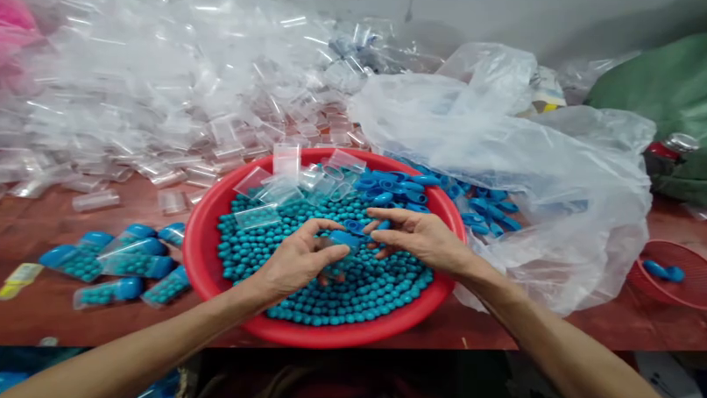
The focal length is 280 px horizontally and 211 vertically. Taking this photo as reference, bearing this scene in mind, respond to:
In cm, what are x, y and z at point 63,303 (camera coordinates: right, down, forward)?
(-37.7, 17.9, 35.7)

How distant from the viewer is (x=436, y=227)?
0.264 meters

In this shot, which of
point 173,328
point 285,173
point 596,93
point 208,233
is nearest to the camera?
point 173,328

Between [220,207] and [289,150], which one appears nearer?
[220,207]

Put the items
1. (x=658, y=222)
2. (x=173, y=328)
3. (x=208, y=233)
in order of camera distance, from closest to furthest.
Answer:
(x=173, y=328)
(x=208, y=233)
(x=658, y=222)

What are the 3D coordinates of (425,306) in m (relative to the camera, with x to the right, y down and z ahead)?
(0.075, 0.150, 0.286)

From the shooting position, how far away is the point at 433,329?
373mm

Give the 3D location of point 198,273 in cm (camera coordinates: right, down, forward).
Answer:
(-16.1, 10.3, 28.4)

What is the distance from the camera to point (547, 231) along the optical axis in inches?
16.67

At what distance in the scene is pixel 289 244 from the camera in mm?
267

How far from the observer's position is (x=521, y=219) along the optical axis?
0.503 metres

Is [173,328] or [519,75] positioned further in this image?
[519,75]

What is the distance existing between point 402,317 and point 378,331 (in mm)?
31

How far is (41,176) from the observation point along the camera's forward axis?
455mm

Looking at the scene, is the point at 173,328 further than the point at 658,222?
No

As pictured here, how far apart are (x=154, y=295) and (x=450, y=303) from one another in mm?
409

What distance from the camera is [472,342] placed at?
14.49 inches

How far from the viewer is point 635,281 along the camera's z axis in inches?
17.70

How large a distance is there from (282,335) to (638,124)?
23.86 inches

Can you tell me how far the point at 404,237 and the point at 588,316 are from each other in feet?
1.254

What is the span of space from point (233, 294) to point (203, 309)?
2.6cm

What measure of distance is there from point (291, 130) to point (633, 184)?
0.557m

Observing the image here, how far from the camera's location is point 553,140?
1.040 feet
